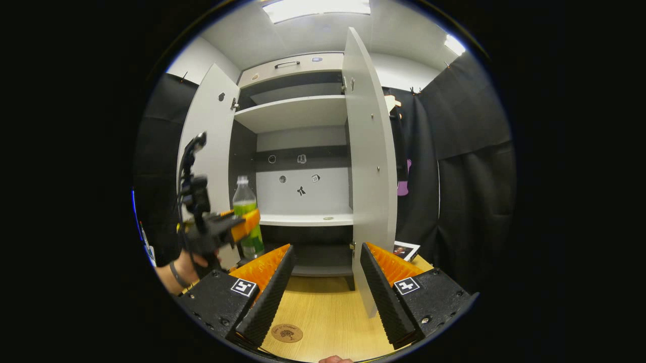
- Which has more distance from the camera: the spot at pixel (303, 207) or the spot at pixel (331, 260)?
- The spot at pixel (303, 207)
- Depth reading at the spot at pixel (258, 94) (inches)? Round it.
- 21 inches
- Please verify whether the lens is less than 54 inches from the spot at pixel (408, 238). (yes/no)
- Yes
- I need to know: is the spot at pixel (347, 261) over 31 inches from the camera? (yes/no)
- No
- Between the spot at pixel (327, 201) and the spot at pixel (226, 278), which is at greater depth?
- The spot at pixel (327, 201)
